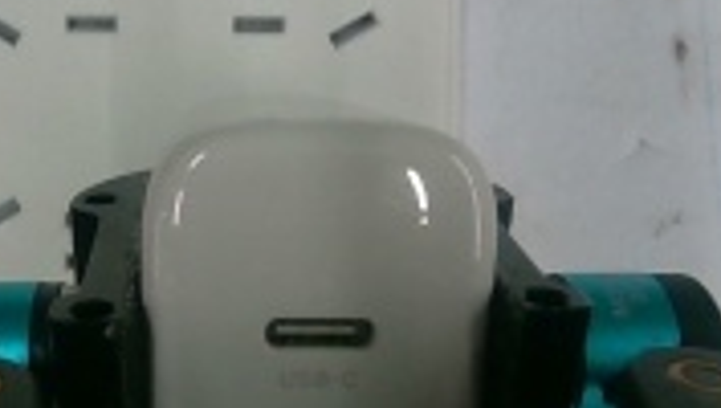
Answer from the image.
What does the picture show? A glossy white device with a USB-C port sits between black gripper parts, with teal cylinders on either side and a pale surface with dark dashes behind it.
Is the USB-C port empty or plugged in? Empty, nothing plugged in
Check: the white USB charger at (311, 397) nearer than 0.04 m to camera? no
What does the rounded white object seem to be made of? It seems to be made of smooth, glossy plastic.
